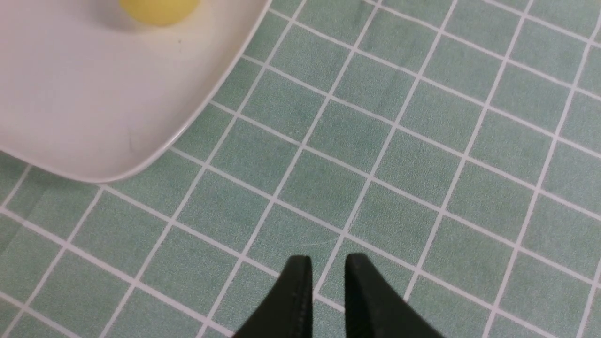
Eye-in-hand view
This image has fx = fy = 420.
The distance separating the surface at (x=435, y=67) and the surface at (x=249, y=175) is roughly 14 cm.
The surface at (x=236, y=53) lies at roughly 26 cm from the camera.
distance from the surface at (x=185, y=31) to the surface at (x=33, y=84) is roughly 10 cm
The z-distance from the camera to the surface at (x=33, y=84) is 27 cm.
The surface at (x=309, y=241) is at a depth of 24 cm.
